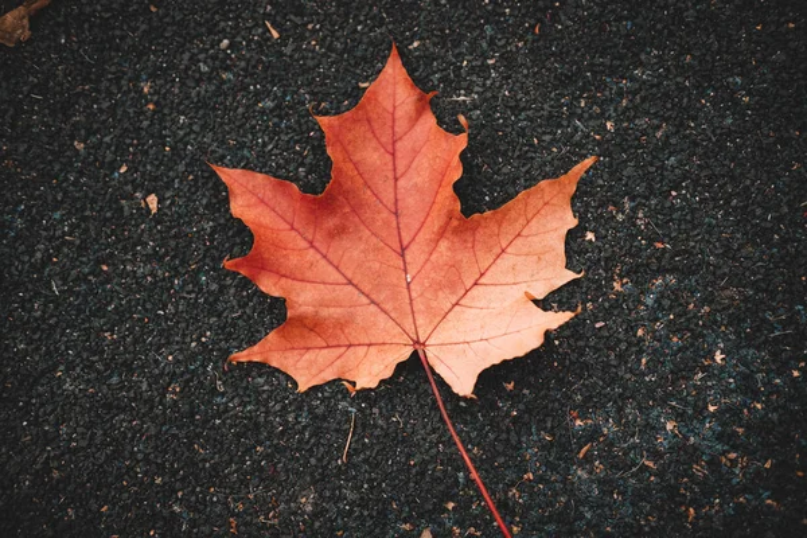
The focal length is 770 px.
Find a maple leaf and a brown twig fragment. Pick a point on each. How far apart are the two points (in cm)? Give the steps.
Maple leaf: at (400, 250), depth ~ 24.7 cm
Brown twig fragment: at (349, 436), depth ~ 27.1 cm
Offset across the image ~ 6.8 cm
Depth offset = 27.1 - 24.7 = 2.4 cm
Straight-line distance = sqrt(offset across the image**2 + depth offset**2) = sqrt(6.8**2 + 2.4**2) = 7.2 cm
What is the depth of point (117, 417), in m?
0.277
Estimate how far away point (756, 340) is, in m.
0.267
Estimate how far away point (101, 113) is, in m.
0.289
